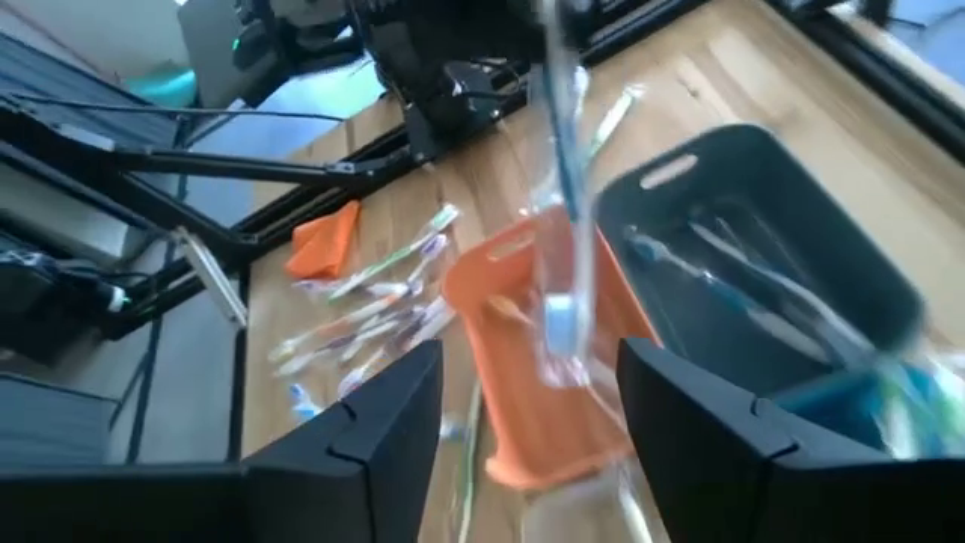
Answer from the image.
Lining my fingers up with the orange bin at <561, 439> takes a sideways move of 1.8 inches right.
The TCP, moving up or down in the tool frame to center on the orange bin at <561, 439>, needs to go 8.2 inches down.
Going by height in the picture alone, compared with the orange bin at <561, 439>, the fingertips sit higher.
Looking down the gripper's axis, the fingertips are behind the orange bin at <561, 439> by 8.9 inches.
